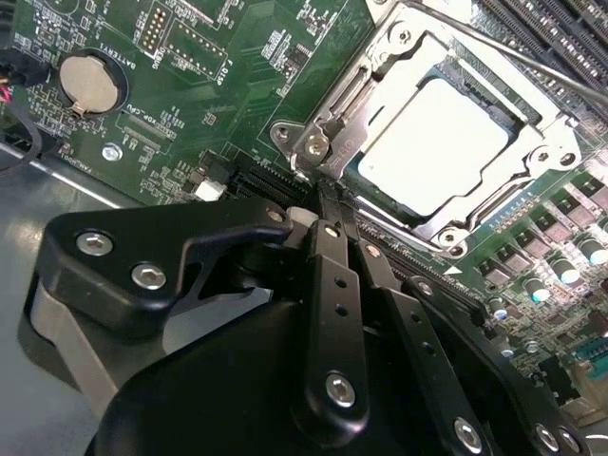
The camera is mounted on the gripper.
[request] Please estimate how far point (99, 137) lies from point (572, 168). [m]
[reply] 0.19 meters
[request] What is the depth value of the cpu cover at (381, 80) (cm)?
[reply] 12 centimeters
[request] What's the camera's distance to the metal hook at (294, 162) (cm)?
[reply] 14 centimeters
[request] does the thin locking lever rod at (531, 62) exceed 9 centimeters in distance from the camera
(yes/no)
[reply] yes
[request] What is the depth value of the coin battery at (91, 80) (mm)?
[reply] 129 millimeters
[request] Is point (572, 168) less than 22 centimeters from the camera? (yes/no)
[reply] yes
